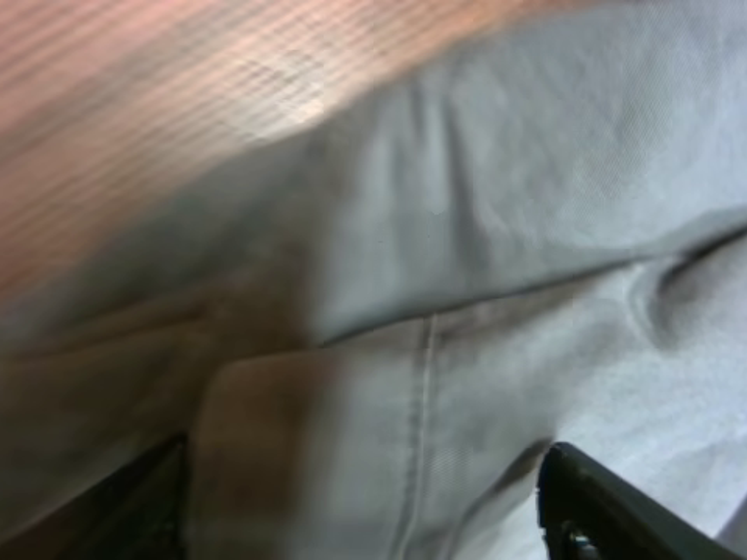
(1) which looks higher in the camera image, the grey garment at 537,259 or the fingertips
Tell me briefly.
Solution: In the camera image, the grey garment at 537,259 appears higher than the fingertips.
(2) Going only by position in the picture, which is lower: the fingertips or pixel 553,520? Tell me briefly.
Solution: In the picture, pixel 553,520 appears lower than the fingertips.
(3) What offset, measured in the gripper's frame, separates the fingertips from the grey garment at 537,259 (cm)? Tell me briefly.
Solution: 5.0 centimetres right, 1.1 centimetres up and 6.9 centimetres forward to reach the grey garment at 537,259.
